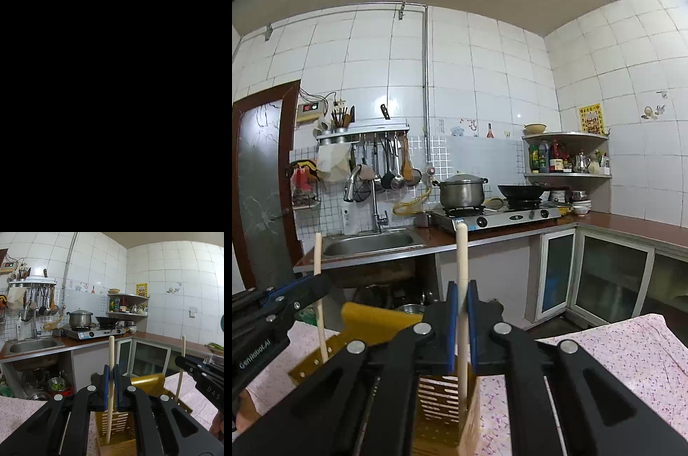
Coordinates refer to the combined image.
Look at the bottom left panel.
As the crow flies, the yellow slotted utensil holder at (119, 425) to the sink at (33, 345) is 92 cm.
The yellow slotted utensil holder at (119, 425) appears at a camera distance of 17 cm.
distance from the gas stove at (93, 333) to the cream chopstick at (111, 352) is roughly 93 cm
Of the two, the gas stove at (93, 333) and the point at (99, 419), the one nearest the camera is the point at (99, 419).
